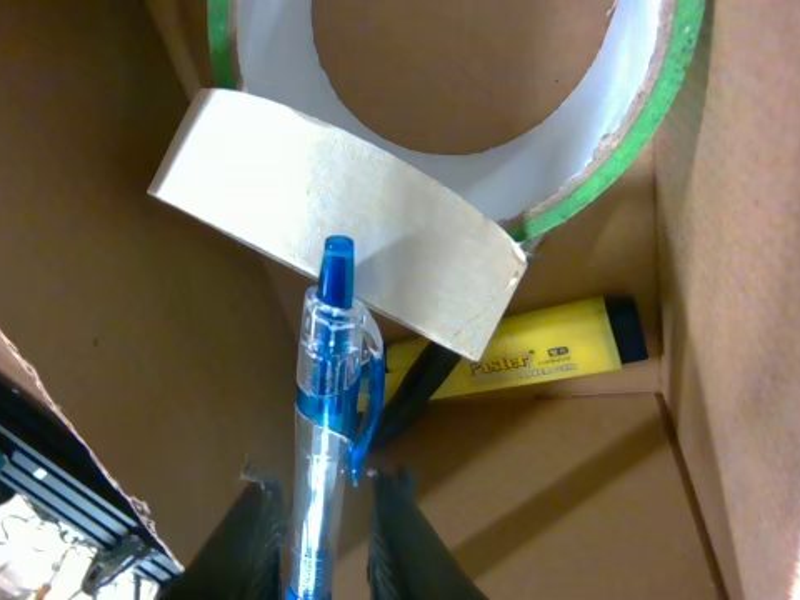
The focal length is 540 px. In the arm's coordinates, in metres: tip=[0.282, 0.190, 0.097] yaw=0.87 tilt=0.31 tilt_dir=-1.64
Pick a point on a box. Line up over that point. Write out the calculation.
Box: at (655, 480)
Going straight down, the gripper lands at: (409, 223)
Error right in the picture ~ 0.082 m
Error up in the picture ~ -0.047 m
Picture right, in the arm's axes = (cos(yaw), sin(yaw)) = (cos(0.87), sin(0.87)) = (0.645, 0.764)
Picture up, in the arm's axes = (-sin(yaw), cos(yaw)) = (-0.764, 0.645)
Move = error right * picture right + error up * picture up = 0.082 * (0.645, 0.764) + (-0.047) * (-0.764, 0.645) = (0.089, 0.032) m
Goal = tip + move = (0.282, 0.190) + (0.089, 0.032) = (0.371, 0.222) m
Length of the move = sqrt(0.089**2 + 0.032**2) = 0.095 m
Lined up before the move (within 0.02 m)? 0.095 >= 0.02, so no
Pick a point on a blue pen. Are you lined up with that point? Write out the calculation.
Blue pen: at (340, 342)
Going straight down, the gripper lands at: (409, 223)
Error right in the picture ~ -0.001 m
Error up in the picture ~ 0.026 m (as if seen from straight overhead; perspective puts the point's pixel below the landing spot)
Picture right, in the arm's axes = (cos(yaw), sin(yaw)) = (cos(0.87), sin(0.87)) = (0.645, 0.764)
Picture up, in the arm's axes = (-sin(yaw), cos(yaw)) = (-0.764, 0.645)
Move = error right * picture right + error up * picture up = -0.001 * (0.645, 0.764) + 0.026 * (-0.764, 0.645) = (-0.021, 0.016) m
Goal = tip + move = (0.282, 0.190) + (-0.021, 0.016) = (0.261, 0.206) m
Length of the move = sqrt((-0.021)**2 + 0.016**2) = 0.026 m
Lined up (within 0.02 m)? 0.026 >= 0.02, so no
